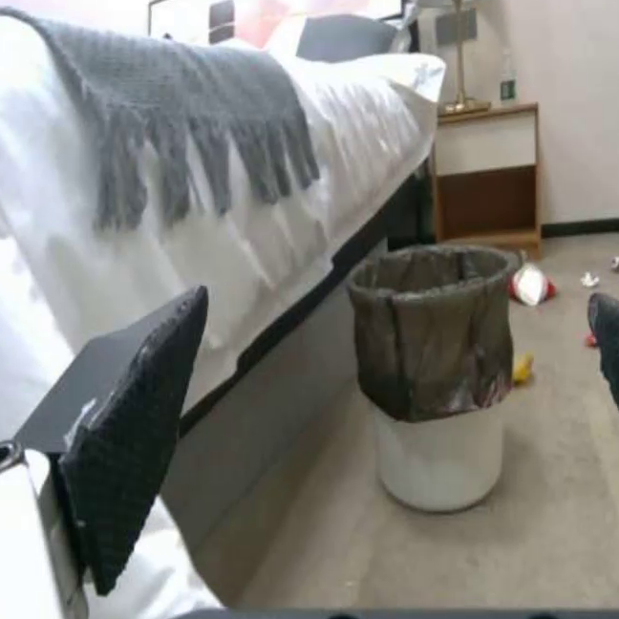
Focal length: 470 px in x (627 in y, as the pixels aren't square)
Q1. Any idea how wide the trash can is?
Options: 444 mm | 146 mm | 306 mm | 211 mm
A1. 211 mm

